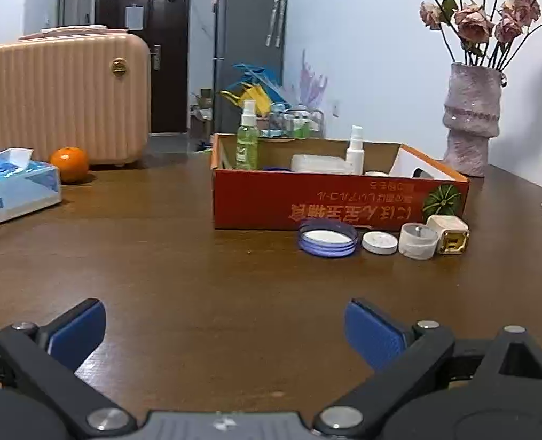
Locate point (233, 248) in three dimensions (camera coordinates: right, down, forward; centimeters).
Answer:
(-3.8, 2.9, 41.0)

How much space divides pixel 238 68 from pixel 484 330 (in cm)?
284.9

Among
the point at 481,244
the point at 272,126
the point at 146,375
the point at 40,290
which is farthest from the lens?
the point at 272,126

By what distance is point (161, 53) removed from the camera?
14.400 ft

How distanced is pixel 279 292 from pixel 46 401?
0.28m

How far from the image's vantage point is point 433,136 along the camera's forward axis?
1.28m

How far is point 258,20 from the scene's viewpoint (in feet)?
9.59

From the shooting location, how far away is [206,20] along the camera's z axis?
170.77 inches

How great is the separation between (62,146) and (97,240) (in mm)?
303

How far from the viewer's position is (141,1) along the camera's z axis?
407.4cm

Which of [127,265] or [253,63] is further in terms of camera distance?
[253,63]

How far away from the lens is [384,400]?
68 mm

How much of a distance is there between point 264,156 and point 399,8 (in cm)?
117.7

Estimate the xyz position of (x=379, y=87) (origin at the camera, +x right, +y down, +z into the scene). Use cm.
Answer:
(48.2, -56.4, 162.2)

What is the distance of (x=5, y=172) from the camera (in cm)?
41.4

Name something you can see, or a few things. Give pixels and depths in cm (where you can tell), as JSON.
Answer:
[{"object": "tissue pack", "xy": [13, 190], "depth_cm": 41.4}, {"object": "green spray bottle", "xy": [246, 136], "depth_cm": 60.0}, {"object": "white spray bottle", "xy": [355, 151], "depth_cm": 62.0}, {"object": "purple-rimmed lid", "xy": [328, 238], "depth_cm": 43.9}, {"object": "clear jar", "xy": [417, 242]}, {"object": "white cap", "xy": [379, 243], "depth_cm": 42.4}]

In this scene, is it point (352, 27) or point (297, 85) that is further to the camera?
point (297, 85)

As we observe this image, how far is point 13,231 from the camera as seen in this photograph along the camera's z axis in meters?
0.40
